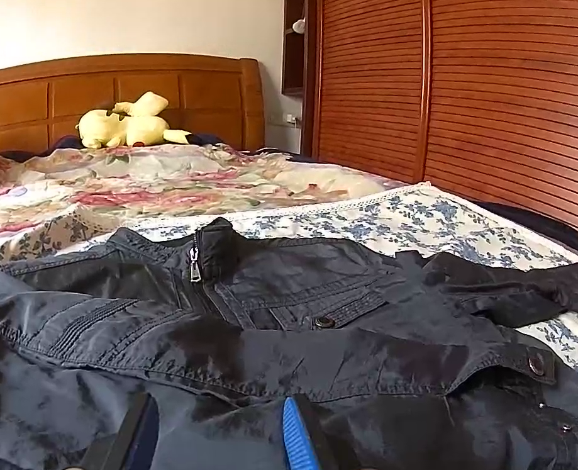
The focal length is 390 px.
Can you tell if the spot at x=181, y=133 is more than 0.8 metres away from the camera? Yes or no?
Yes

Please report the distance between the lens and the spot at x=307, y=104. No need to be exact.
About 1.7 metres

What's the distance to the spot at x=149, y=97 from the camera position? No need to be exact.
About 1.6 metres

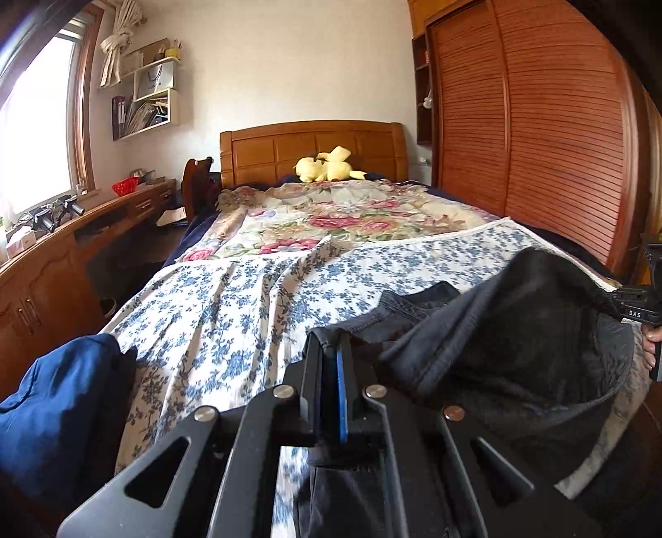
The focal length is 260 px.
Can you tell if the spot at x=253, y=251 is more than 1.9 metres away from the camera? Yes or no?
No

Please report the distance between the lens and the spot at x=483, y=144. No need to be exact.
About 1.1 metres

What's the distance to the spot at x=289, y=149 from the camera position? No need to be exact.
About 1.7 metres

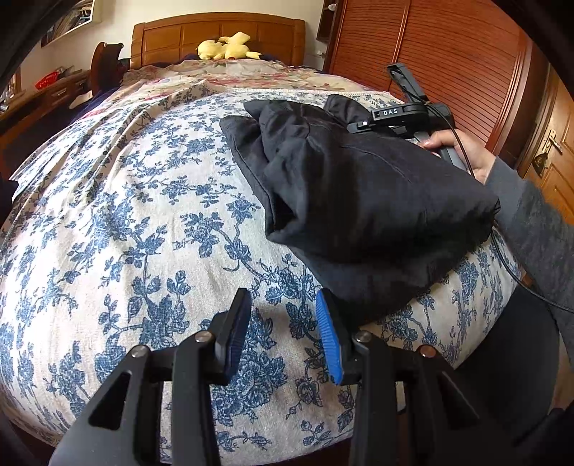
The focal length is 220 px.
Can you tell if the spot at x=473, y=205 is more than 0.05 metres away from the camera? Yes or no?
Yes

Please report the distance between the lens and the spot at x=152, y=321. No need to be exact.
About 0.1 metres

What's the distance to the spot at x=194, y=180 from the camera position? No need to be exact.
About 0.2 metres

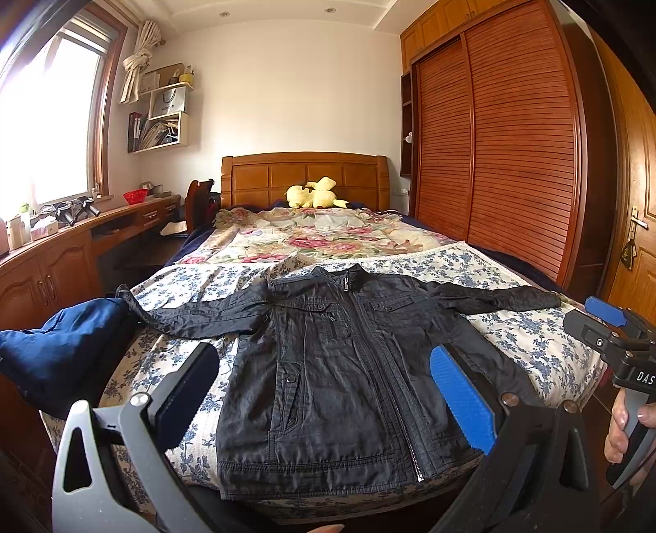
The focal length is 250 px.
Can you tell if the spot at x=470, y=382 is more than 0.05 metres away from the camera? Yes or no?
Yes

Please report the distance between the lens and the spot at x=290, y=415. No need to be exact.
About 0.3 metres

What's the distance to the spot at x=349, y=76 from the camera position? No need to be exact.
About 1.7 metres

